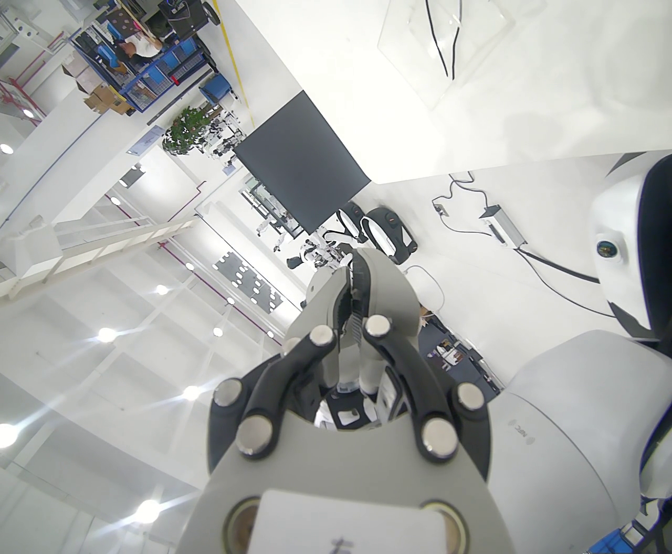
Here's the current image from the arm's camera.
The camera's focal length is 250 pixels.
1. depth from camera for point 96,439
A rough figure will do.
Roughly 112 inches.
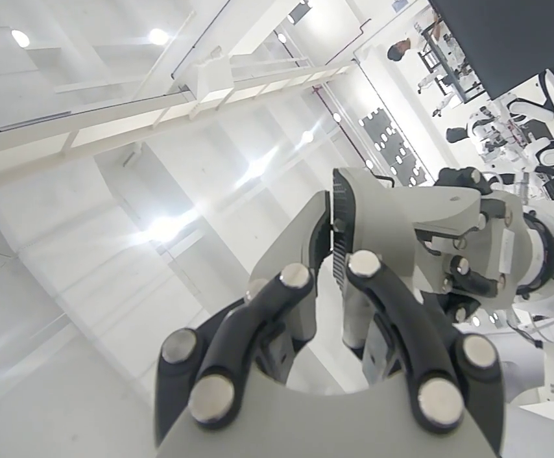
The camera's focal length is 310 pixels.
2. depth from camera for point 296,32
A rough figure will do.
Roughly 245 inches.
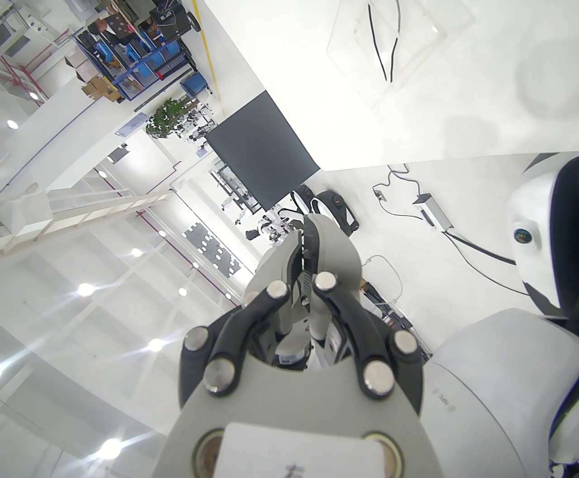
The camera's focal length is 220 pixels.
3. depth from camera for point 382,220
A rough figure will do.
Roughly 92 inches.
